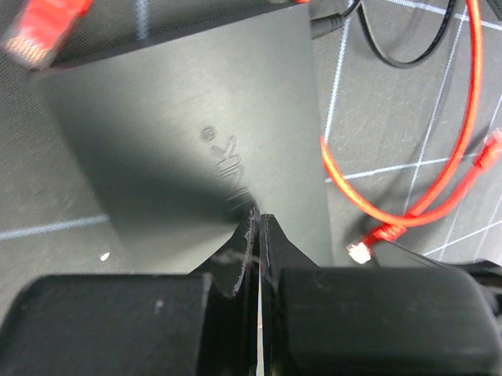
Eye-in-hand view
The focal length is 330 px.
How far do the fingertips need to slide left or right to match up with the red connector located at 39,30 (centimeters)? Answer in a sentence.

The left/right displacement of the red connector located at 39,30 relative to the tool tip is 5.9 centimeters left.

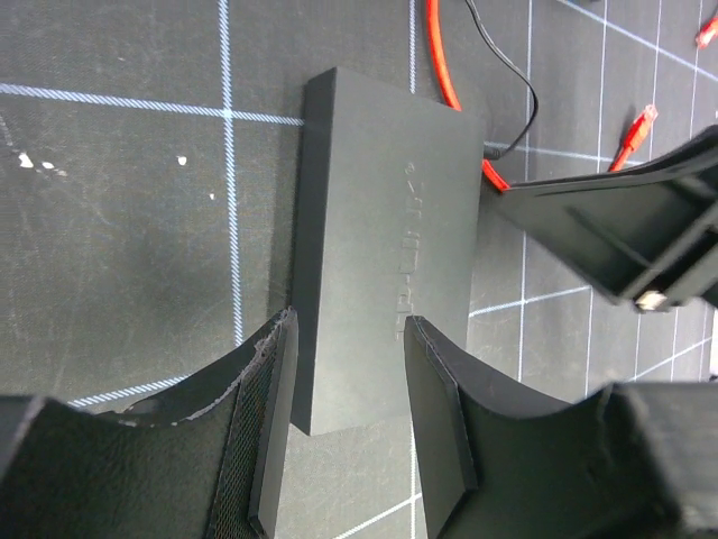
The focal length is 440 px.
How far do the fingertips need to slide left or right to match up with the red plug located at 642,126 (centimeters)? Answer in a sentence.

The left/right displacement of the red plug located at 642,126 relative to the tool tip is 25.5 centimeters right.

